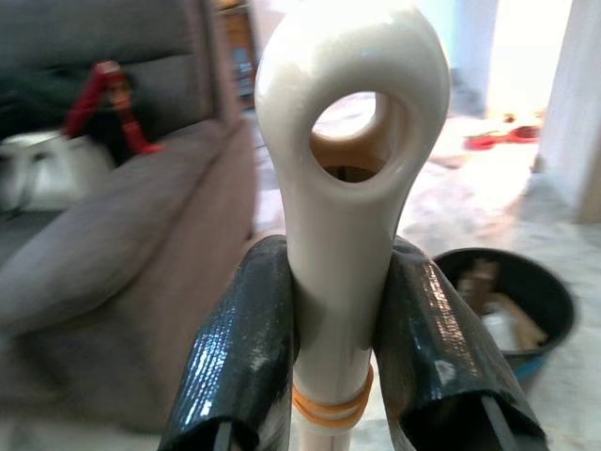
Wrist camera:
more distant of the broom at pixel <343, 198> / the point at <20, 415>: The point at <20, 415>.
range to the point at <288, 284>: 0.073 m.
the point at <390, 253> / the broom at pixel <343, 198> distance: 0.019 m.
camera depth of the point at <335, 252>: 0.068 m.
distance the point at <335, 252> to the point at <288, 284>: 0.011 m.
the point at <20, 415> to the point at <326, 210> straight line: 1.284 m.
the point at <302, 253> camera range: 0.071 m.
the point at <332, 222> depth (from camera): 0.065 m.
